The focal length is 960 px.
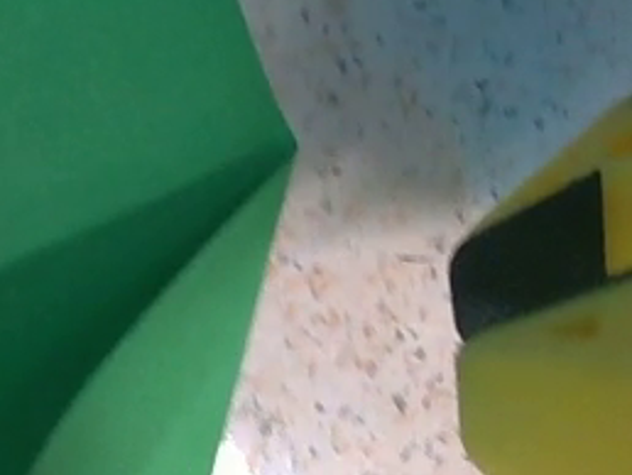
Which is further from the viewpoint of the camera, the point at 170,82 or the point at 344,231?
the point at 344,231

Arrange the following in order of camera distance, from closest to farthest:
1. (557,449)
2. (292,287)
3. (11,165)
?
(557,449)
(11,165)
(292,287)

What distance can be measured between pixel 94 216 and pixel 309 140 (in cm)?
3.6

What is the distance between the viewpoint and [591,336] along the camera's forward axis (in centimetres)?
9.1

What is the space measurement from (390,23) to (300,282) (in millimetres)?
42

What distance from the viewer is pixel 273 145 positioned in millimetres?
137

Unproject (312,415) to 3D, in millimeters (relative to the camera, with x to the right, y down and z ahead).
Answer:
(-1, 27, 146)

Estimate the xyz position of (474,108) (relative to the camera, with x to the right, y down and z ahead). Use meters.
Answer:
(0.026, -0.021, 0.162)

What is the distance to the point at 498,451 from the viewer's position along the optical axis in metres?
0.101

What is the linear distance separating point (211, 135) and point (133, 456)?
4.4 cm

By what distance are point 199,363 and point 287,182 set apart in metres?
0.029

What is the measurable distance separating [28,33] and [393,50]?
0.058 metres

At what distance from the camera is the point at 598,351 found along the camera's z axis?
8.8 centimetres

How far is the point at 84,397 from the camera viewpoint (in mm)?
119

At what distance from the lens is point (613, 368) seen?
8.5 centimetres

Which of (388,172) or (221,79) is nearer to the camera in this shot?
(221,79)

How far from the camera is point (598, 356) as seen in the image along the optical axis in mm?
87

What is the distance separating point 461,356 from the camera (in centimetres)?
10.2

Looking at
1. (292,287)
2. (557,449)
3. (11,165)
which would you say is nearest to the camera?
(557,449)

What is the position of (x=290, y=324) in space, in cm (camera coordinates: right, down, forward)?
(-0.4, 1.3, 14.2)

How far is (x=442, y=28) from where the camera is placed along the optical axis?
0.156 metres
